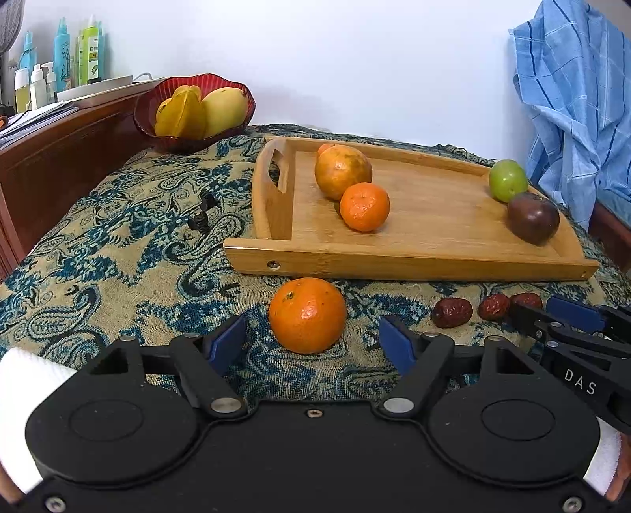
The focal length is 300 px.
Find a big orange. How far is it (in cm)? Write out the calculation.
Position in the image: (307, 309)
Endpoints: (268, 315), (346, 315)
Apparent span = 346 - 268 = 78 px
Physical span ≈ 4.0 cm
Distance = focal length * physical span / apparent span = 300 * 4.0 / 78 = 15.4 cm
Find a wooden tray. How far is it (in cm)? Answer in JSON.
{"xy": [445, 229], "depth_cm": 25.7}
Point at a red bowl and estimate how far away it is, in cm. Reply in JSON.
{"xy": [150, 100], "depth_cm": 41.7}
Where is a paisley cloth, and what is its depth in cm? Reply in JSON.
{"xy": [123, 266], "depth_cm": 19.0}
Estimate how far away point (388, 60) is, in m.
0.569
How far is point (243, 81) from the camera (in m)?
0.593
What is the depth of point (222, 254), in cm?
20.7
